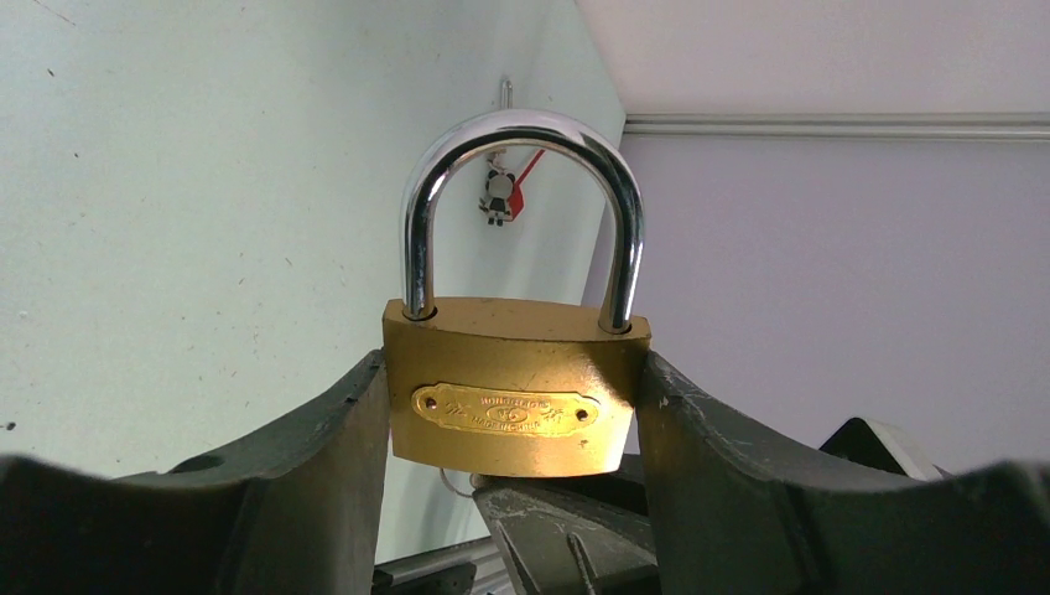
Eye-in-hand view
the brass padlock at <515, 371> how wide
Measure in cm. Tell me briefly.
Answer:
The brass padlock at <515, 371> has a width of 5.5cm.
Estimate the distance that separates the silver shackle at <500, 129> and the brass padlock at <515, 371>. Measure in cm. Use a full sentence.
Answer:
In the real scene, the silver shackle at <500, 129> and the brass padlock at <515, 371> are separated by 5.6cm, point to point.
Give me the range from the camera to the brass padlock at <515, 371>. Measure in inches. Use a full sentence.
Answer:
Seen from the camera, the brass padlock at <515, 371> lies at a depth of 5.1in.
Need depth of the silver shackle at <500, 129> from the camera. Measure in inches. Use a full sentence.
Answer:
Looking through the camera, the silver shackle at <500, 129> is about 4.3in away.
